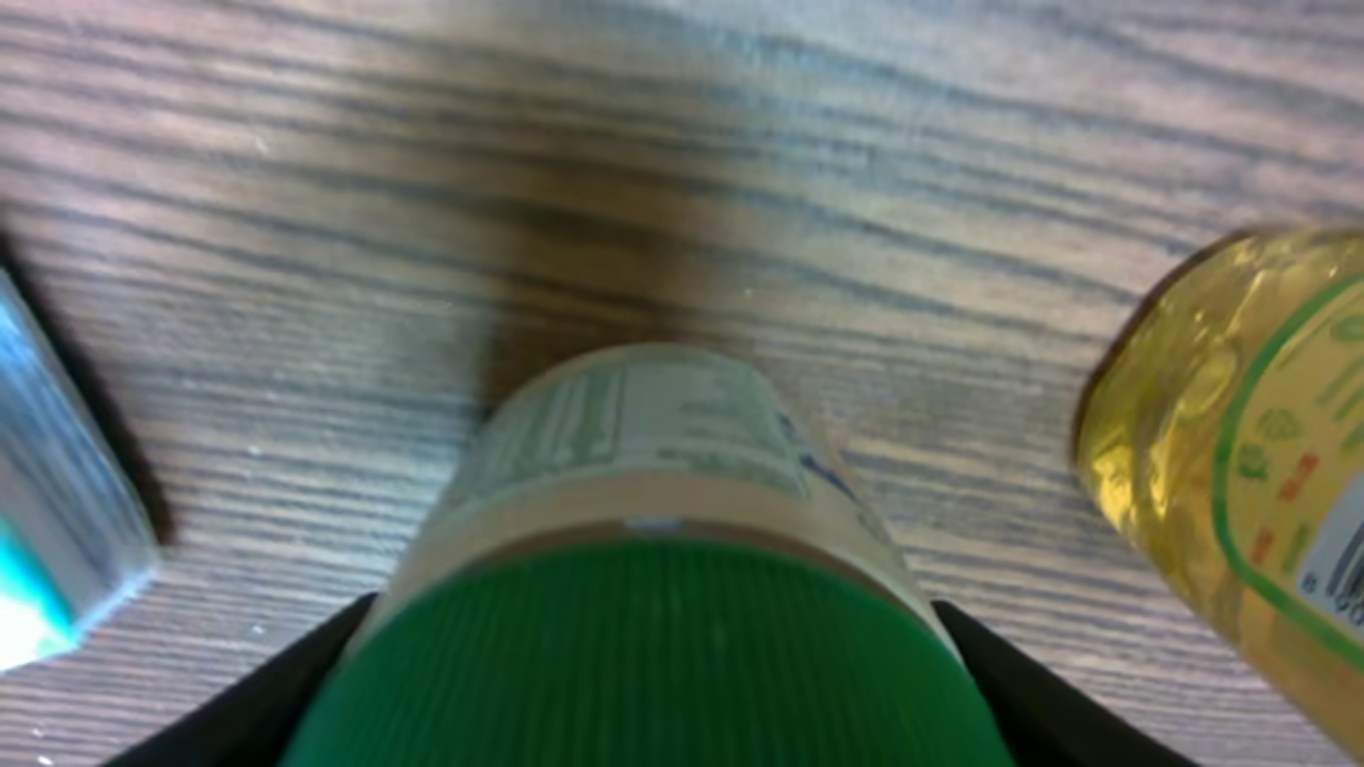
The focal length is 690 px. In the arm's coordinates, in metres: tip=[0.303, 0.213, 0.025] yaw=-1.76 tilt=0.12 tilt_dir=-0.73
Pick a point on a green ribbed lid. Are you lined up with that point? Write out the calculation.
Green ribbed lid: pixel (648, 557)
Where the gripper would land: (665, 518)
Error right in the picture ≈ -0.004 m
Error up in the picture ≈ 0.030 m (as if seen from straight overhead; perspective puts the point's pixel below the landing spot)
Picture right, in the arm's axes = (cos(yaw), sin(yaw)) = (cos(-1.76), sin(-1.76)) = (-0.188, -0.982)
Picture up, in the arm's axes = (-sin(yaw), cos(yaw)) = (0.982, -0.188)
Move = error right * picture right + error up * picture up = -0.004 * (-0.188, -0.982) + 0.030 * (0.982, -0.188) = (0.030, -0.002) m
Goal = tip + move = (0.303, 0.213) + (0.030, -0.002) = (0.333, 0.211) m
Length of the move = sqrt(0.030^2 + (-0.002)^2) = 0.030 m
Lined up (within 0.02 m)? 0.030 >= 0.02, so no
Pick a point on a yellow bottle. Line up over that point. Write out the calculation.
Yellow bottle: pixel (1260, 427)
Where the gripper would land: (665, 518)
Error right in the picture ≈ 0.076 m
Error up in the picture ≈ 0.030 m
Picture right, in the arm's axes = (cos(yaw), sin(yaw)) = (cos(-1.76), sin(-1.76)) = (-0.188, -0.982)
Picture up, in the arm's axes = (-sin(yaw), cos(yaw)) = (0.982, -0.188)
Move = error right * picture right + error up * picture up = 0.076 * (-0.188, -0.982) + 0.030 * (0.982, -0.188) = (0.015, -0.080) m
Goal = tip + move = (0.303, 0.213) + (0.015, -0.080) = (0.318, 0.133) m
Length of the move = sqrt(0.015^2 + (-0.080)^2) = 0.081 m
Lined up to begin with (within 0.02 m)? 0.081 >= 0.02, so no
